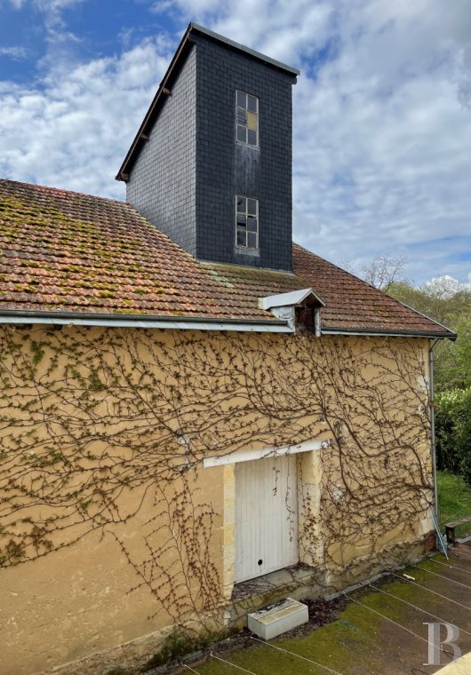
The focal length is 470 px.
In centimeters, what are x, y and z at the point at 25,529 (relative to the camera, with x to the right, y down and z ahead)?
(-244, 223, 543)

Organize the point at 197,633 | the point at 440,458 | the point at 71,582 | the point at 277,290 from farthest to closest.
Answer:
the point at 440,458 > the point at 277,290 > the point at 197,633 > the point at 71,582

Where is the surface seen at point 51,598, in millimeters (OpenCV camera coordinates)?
(-2188, 3095, 5559)

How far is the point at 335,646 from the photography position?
6.83 meters

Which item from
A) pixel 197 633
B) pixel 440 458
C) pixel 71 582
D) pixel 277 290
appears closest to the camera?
pixel 71 582

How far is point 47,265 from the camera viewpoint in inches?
260

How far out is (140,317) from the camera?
609 cm

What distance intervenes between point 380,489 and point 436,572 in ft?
6.54

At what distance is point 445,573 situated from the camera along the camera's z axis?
30.2 feet

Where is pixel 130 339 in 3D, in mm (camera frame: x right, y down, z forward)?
(-1411, 30, 6277)

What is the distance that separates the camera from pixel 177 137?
992 centimetres

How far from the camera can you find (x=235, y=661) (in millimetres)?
6418

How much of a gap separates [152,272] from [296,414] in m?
3.41

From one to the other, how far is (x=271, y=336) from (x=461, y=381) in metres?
13.8

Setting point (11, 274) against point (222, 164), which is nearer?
point (11, 274)

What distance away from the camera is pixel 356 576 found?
28.6 feet

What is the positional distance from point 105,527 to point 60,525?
572 millimetres

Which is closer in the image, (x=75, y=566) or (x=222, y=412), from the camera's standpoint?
(x=75, y=566)

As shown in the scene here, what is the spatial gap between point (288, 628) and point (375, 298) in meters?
6.65

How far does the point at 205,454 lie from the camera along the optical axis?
6.91m

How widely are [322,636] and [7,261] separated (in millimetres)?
7090

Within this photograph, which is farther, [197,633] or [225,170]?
[225,170]

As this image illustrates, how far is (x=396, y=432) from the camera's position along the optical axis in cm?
955
